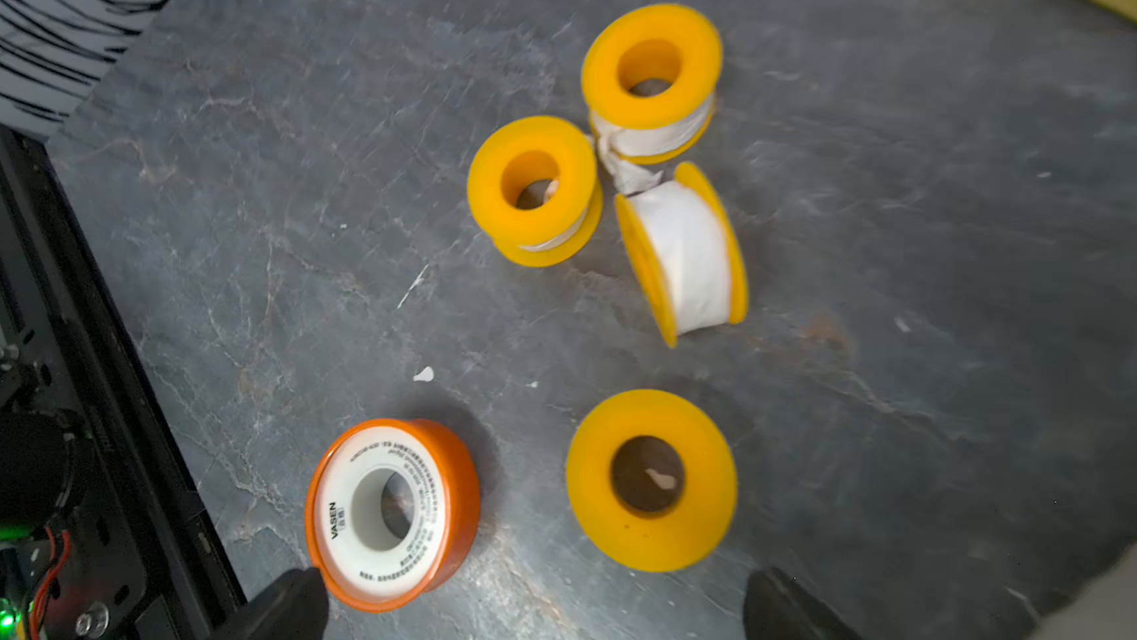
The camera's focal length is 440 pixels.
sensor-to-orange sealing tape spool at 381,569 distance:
17.8 cm
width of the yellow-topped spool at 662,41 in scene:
5.7 cm
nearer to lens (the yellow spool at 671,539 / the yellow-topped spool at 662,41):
the yellow spool
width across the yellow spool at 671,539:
5.7 cm
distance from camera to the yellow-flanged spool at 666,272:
14.3 cm
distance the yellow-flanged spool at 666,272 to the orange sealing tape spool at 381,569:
15.3 cm
